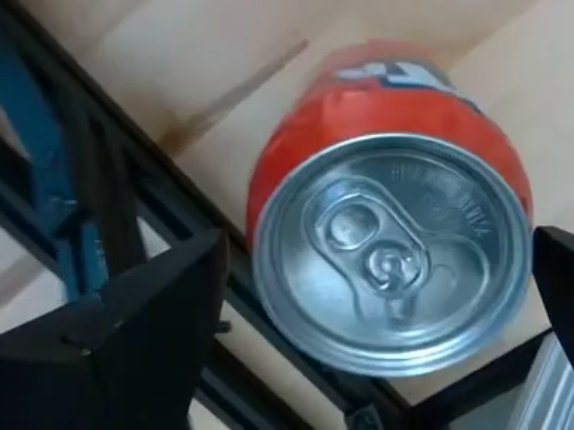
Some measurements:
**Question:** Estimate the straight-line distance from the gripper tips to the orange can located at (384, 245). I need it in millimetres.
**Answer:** About 20 millimeters.

